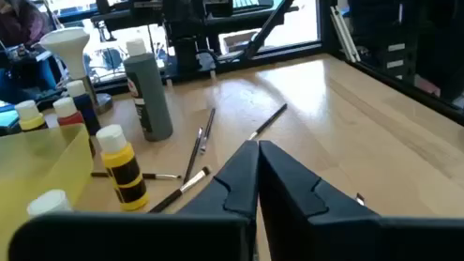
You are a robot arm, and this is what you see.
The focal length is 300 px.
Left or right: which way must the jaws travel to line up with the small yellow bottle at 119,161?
left
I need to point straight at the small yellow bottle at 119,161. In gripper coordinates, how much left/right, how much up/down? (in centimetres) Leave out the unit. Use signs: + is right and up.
[-12.8, -11.8]
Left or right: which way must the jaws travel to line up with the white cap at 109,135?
left
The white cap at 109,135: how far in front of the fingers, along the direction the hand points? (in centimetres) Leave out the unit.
18.8
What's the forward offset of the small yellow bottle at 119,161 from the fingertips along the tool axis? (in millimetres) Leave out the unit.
187
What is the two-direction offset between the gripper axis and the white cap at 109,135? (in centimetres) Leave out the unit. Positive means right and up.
[-13.5, -8.7]
